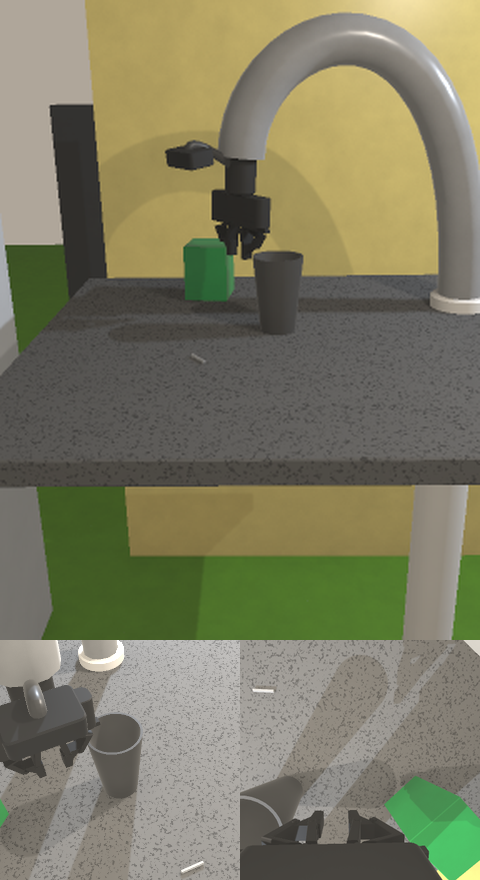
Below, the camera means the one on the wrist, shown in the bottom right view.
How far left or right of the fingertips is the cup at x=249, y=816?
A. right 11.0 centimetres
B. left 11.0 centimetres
B
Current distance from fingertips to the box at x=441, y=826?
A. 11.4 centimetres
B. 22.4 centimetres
A
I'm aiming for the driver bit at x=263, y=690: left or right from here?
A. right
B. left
B
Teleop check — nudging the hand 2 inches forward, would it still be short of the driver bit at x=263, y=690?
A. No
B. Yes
B
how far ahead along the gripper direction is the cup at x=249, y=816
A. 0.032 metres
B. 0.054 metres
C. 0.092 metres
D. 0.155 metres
A
